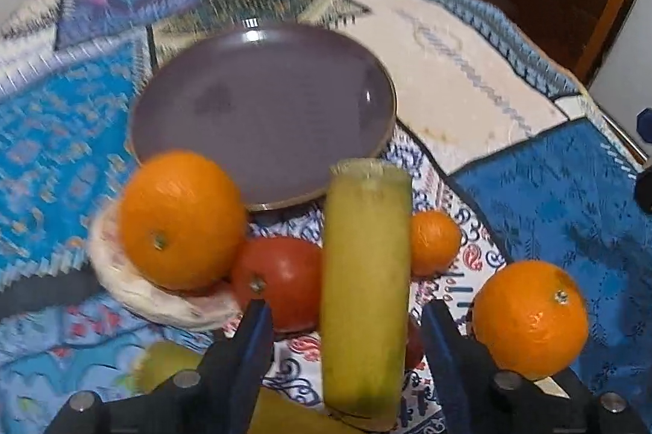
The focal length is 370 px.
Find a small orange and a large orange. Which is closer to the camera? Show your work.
Small orange: at (435, 241), depth ≈ 18.5 cm
Large orange: at (182, 218), depth ≈ 15.0 cm
Comparison: 15.0 < 18.5
Closer: large orange
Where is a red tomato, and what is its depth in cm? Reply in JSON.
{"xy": [278, 279], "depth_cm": 16.1}
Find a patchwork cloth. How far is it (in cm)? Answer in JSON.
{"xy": [34, 140], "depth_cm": 23.0}
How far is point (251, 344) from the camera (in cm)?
9.1
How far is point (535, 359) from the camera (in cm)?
14.7
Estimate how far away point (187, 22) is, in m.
0.353
